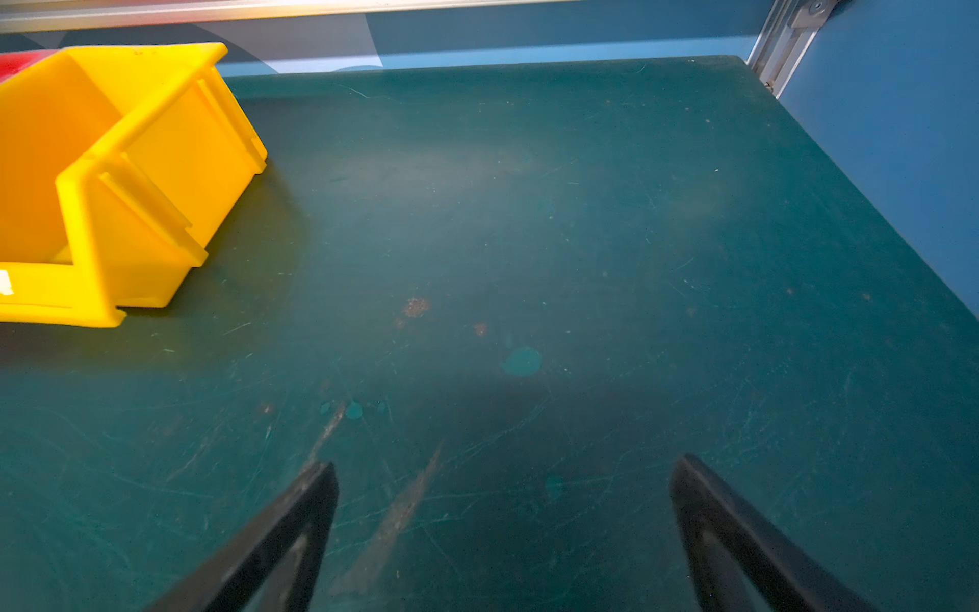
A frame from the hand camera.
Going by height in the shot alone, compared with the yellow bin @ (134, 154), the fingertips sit lower.
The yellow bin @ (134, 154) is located 240 mm from the end effector's fingertips.
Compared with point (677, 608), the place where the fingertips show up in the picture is higher.
